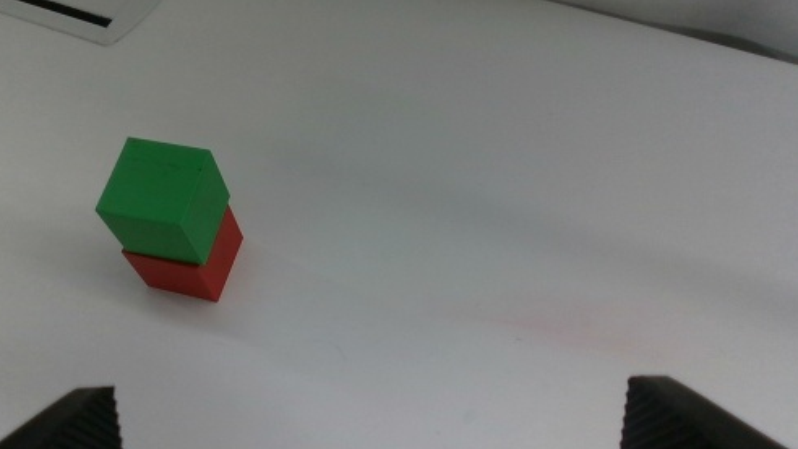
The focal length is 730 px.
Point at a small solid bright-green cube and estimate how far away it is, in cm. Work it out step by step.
Position in the image: (166, 195)
Edges: (104, 188), (224, 211)
Span in the image = √((224 - 104)² + (211 - 188)²) = 122 px
True span ≈ 7.0 cm
Distance = focal length × true span / span in the image = 730 × 7.0 / 122 = 41.9 cm
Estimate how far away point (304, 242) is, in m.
0.487
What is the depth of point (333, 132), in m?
0.530
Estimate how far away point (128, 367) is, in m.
0.451
